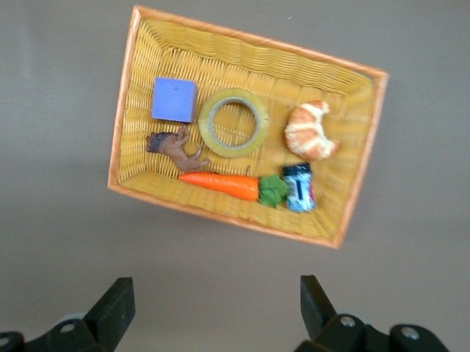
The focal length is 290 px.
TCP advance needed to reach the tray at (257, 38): 11.0 in
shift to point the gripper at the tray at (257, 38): 1.7 in to the right, 9.1 in up
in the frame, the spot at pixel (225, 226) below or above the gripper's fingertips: above
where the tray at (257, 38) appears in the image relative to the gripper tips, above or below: above
